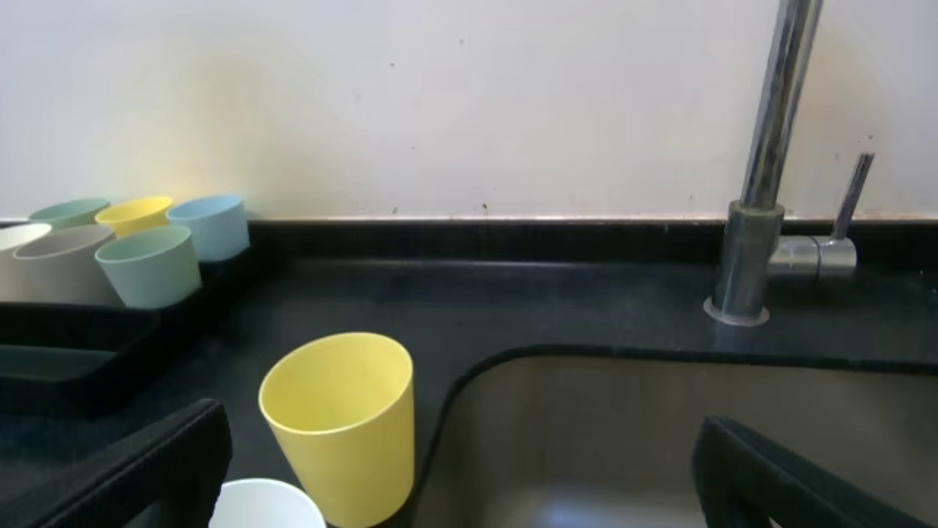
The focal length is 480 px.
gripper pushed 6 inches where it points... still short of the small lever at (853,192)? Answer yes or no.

Yes.

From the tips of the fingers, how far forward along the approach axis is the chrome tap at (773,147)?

10.5 inches.

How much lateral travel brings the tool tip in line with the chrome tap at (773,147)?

Right: 8.3 inches.

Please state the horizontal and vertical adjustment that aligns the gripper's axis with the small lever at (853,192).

Right: 10.6 inches and down: 1.5 inches.

